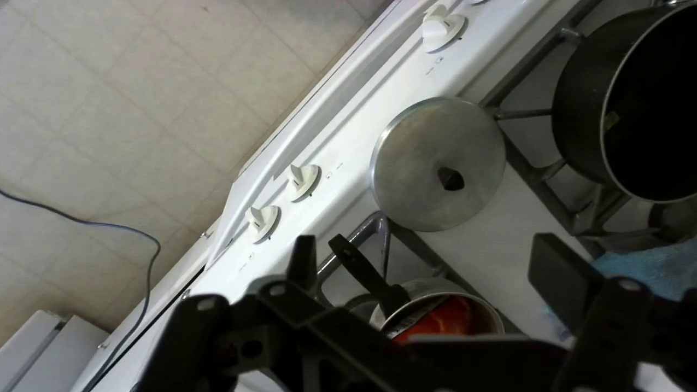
<question>Roughly how far is the spot at pixel [9, 46] from the spot at pixel [233, 66] in the actual scene? [millimetres]</question>
<answer>Best guess: 605 mm.</answer>
<question>Please tell me whether the control knobs at [302, 183] or the spot at pixel [661, 374] is farther from the camera.</question>
<answer>The spot at pixel [661, 374], by depth.</answer>
<question>I want to know how far the spot at pixel [538, 255] is from the camera. [millimetres]</question>
<answer>154 mm or so.</answer>
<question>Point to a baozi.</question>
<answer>The camera can't see the baozi from here.</answer>
